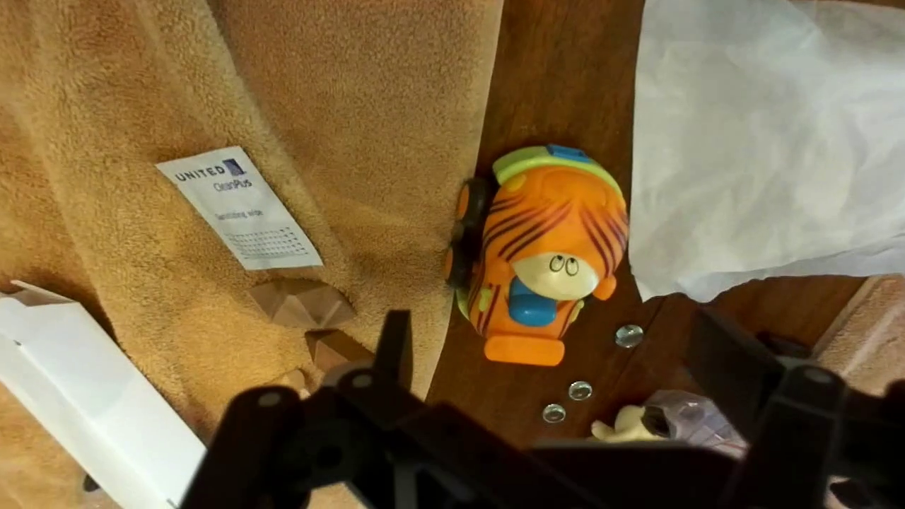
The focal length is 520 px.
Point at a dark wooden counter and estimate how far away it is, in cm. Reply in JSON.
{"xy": [565, 78], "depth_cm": 27.2}
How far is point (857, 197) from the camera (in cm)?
29.4
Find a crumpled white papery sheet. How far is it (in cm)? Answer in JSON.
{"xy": [763, 155], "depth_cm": 29.1}
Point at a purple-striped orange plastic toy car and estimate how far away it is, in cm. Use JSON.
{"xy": [541, 219], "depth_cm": 25.5}
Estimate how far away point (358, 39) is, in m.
0.251
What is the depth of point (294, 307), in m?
0.311
